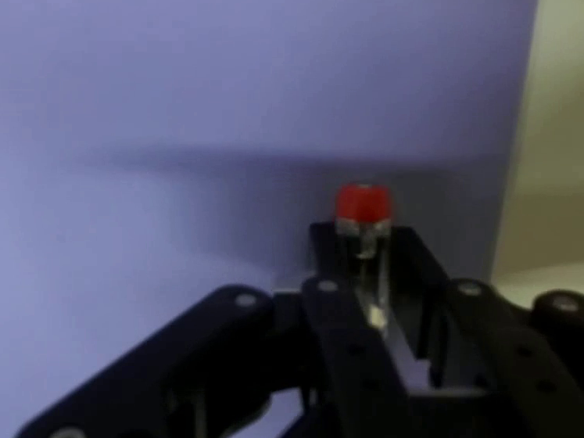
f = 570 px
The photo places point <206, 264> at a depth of 7in.
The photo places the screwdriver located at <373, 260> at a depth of 6in.
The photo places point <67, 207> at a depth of 7in.
